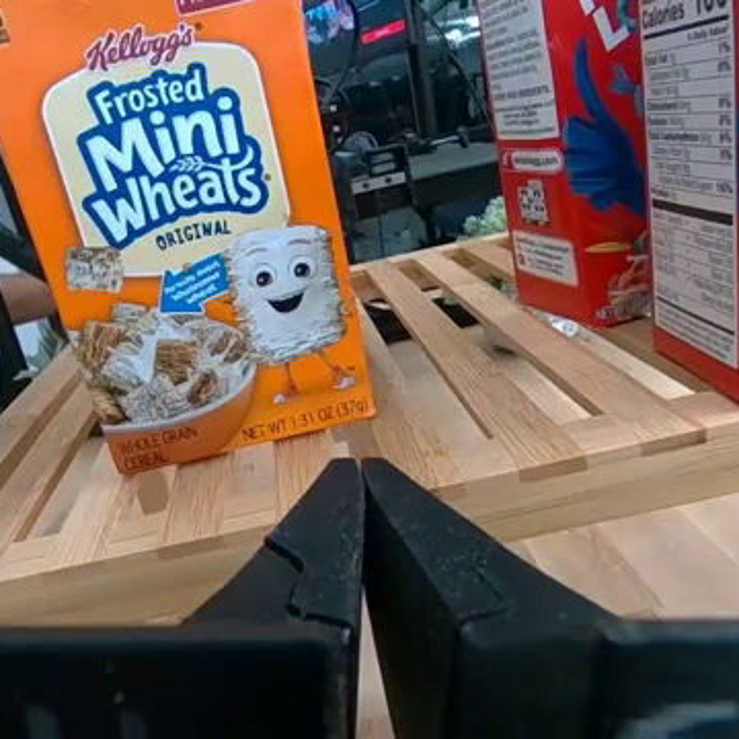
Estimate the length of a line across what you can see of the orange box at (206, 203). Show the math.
Real span ~ 7.4 cm
Opposite edges: (33, 238), (329, 179)
Span in pixels = sqrt((329 - 33)**2 + (238 - 179)**2) = 302 px
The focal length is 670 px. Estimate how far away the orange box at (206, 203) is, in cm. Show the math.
Depth = focal length * real span / span in pixels = 670 * 7.4 / 302 = 16.4 cm
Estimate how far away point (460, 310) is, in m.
0.282
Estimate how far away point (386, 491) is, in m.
0.090
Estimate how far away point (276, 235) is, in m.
0.166
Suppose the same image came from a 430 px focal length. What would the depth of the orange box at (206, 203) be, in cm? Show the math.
Depth = focal length * real span / span in pixels = 430 * 7.4 / 302 = 10.5 cm
